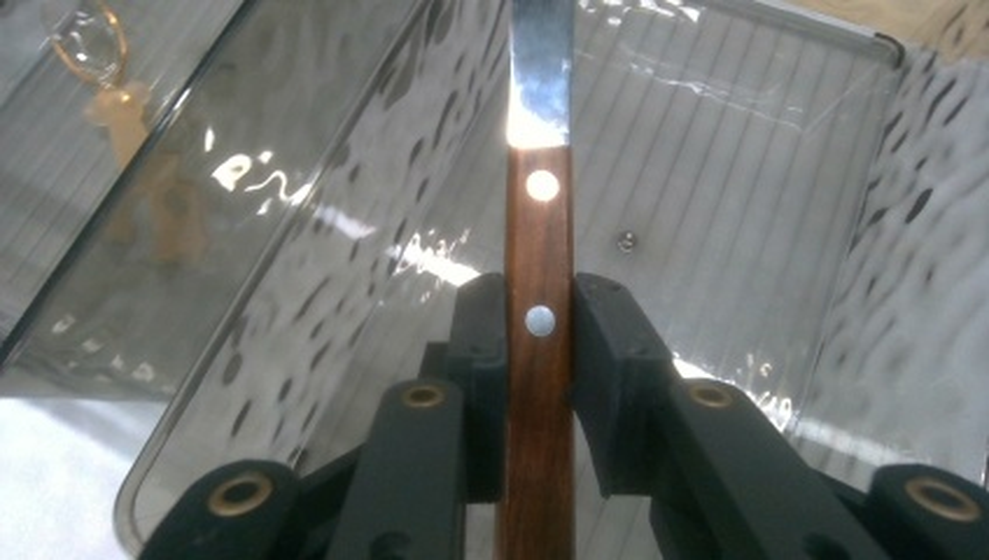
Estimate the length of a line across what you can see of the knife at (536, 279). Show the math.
Actual size ≈ 1.1 cm
Endpoints: (507, 279), (572, 279)
Apparent size = 572 − 507 = 65 px
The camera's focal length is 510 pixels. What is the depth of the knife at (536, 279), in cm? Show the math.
Distance = focal length × actual size / apparent size = 510 × 1.1 / 65 = 8.6 cm
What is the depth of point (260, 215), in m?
0.17
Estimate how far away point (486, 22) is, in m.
0.17
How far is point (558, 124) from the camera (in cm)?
9.1
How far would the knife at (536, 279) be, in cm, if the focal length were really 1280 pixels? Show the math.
Distance = focal length × actual size / apparent size = 1280 × 1.1 / 65 = 21.7 cm
